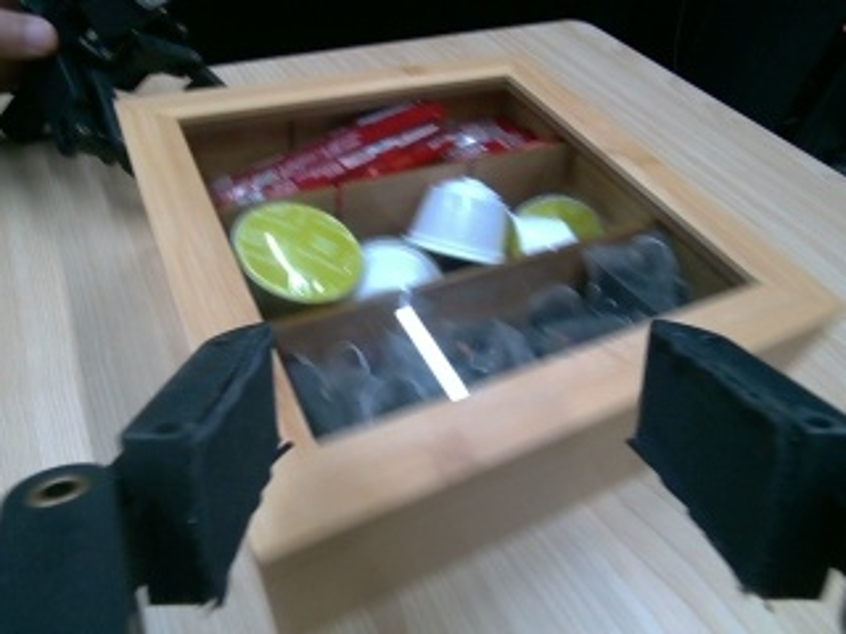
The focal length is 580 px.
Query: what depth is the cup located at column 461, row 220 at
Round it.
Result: 26 cm
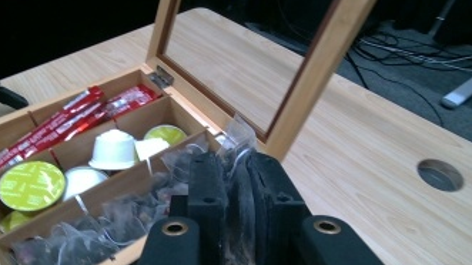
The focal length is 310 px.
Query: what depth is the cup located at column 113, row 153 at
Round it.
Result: 30 cm
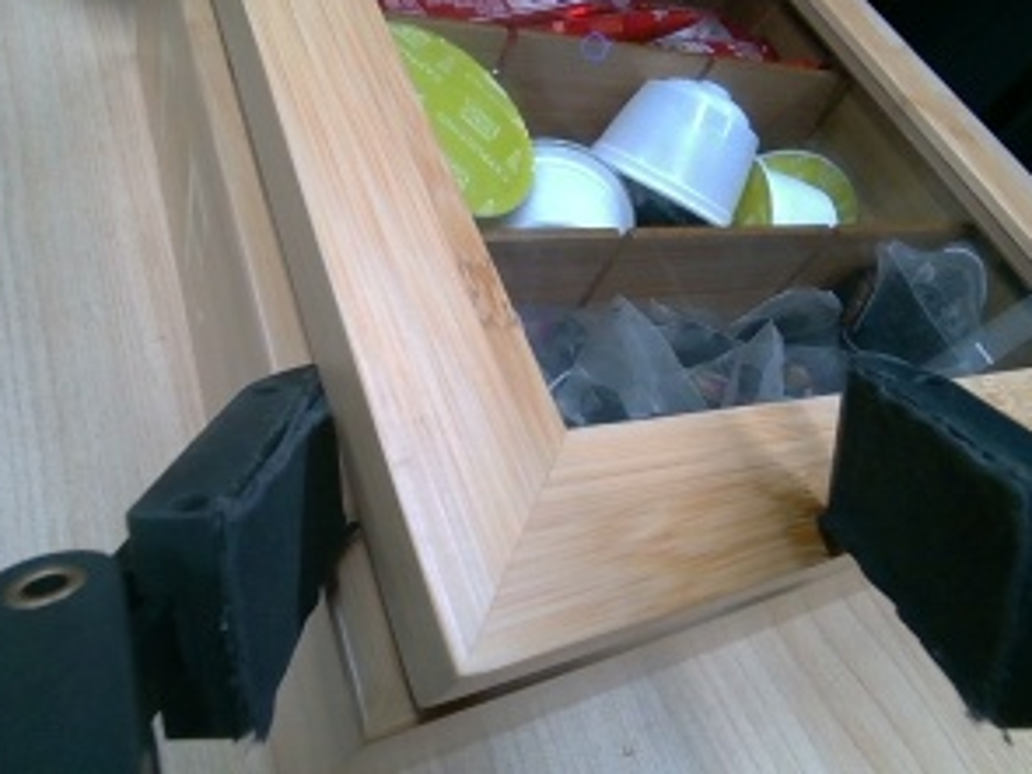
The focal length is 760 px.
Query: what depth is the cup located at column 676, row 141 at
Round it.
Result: 21 cm
